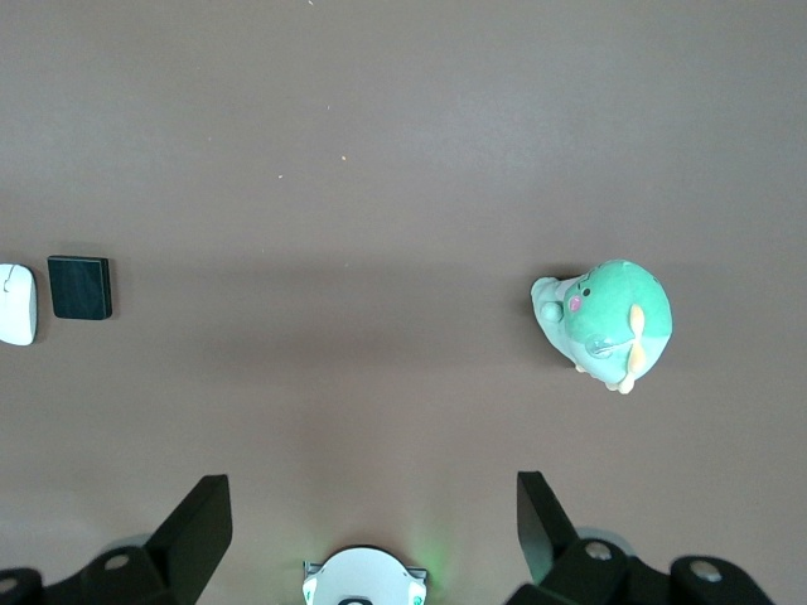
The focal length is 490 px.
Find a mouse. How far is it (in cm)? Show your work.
Pixel: (18, 284)
Edges: (18, 265), (18, 344)
Apparent span = 344 − 265 = 79 px
Real span ≈ 11.0 cm
Distance from the camera = focal length × real span / apparent span = 490 × 11.0 / 79 = 68.2 cm
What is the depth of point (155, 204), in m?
0.628
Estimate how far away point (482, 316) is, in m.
0.645
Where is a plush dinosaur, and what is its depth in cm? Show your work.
Pixel: (607, 318)
Edges: (571, 278), (655, 362)
Apparent span = √((655 − 571)² + (362 − 278)²) = 119 px
Real span ≈ 11.5 cm
Distance from the camera = focal length × real span / apparent span = 490 × 11.5 / 119 = 47.4 cm
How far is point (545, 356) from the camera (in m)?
0.655
